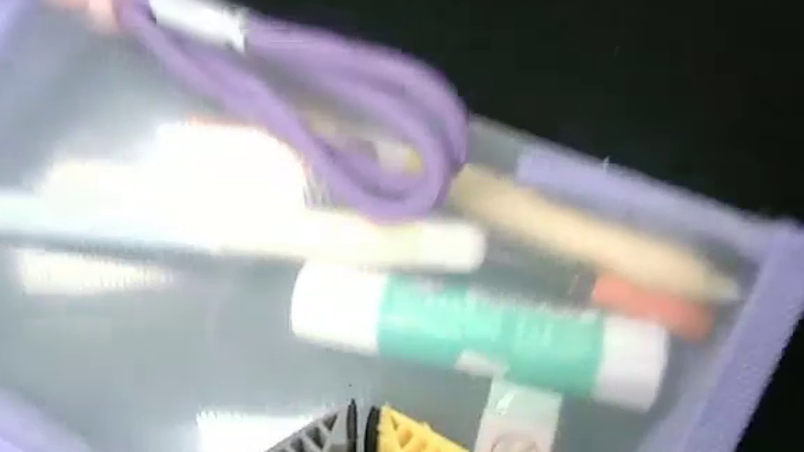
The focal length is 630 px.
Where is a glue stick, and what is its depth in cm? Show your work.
Position in the image: (479, 328)
Opposite edges: (291, 294), (665, 369)
Size in pixels = √((665 − 291)² + (369 − 294)²) = 381 px
True size ≈ 9.9 cm
Depth = focal length × true size ÷ size in pixels = 630 × 9.9 ÷ 381 = 16.4 cm
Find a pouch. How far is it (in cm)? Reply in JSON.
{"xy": [737, 381], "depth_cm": 14.8}
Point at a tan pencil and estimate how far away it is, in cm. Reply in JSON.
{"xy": [584, 235], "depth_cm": 16.6}
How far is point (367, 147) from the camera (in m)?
0.18
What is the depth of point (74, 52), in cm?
20.6
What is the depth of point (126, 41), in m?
0.20
